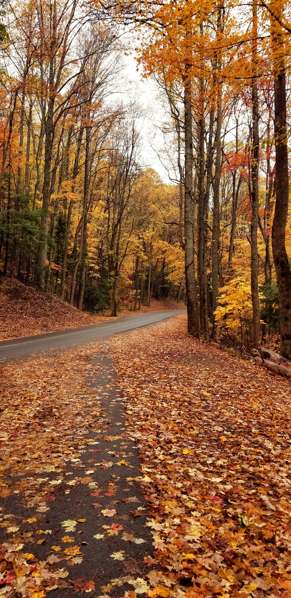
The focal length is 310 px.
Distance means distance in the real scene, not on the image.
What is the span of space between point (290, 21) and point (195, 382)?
28.1ft

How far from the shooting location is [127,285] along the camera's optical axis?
37.3 m

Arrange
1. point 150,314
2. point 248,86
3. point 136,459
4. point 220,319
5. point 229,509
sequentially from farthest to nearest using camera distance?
point 150,314, point 220,319, point 248,86, point 136,459, point 229,509

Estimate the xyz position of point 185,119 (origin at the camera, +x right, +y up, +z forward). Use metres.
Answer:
(1.78, 8.01, 13.60)

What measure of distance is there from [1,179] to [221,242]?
16.3 meters

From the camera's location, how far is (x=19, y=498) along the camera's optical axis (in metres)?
3.12

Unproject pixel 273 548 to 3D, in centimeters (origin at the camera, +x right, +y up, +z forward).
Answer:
(109, -212, 260)

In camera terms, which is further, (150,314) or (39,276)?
(150,314)

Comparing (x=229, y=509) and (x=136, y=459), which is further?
(x=136, y=459)

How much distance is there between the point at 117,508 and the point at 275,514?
158 cm

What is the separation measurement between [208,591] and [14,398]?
4888 millimetres

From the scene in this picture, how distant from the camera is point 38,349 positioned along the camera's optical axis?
34.8ft

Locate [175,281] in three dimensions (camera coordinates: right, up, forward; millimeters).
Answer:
(4394, 2541, 45469)

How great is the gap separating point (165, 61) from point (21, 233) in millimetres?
12320

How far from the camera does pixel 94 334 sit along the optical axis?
48.0 ft

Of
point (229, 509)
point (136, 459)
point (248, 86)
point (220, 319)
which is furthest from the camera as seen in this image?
point (220, 319)

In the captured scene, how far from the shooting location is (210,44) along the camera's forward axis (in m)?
6.51

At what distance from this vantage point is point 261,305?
16.5 meters

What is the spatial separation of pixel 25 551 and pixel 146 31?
909 cm

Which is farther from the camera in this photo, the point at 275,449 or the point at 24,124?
the point at 24,124

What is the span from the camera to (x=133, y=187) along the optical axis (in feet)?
110

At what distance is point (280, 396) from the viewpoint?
7.49 meters

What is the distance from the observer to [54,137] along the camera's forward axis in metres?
24.9
